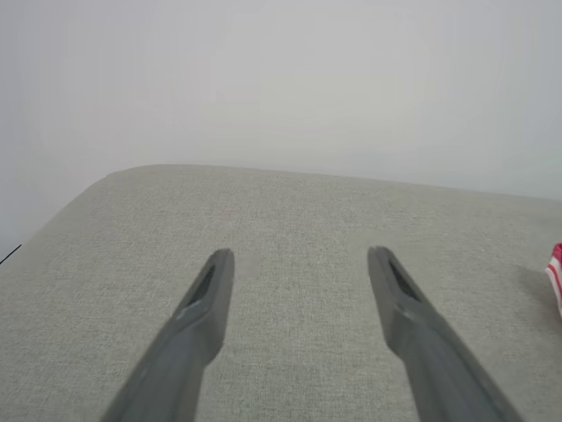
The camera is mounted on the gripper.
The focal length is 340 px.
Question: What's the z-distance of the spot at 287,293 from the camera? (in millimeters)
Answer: 267mm

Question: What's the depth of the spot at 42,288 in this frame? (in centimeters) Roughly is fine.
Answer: 28cm

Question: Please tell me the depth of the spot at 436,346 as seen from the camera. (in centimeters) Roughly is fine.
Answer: 6cm

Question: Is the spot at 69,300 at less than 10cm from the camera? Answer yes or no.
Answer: no

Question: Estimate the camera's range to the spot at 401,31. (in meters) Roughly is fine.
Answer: 0.50m

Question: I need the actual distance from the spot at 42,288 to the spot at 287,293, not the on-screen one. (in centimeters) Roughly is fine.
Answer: 20cm

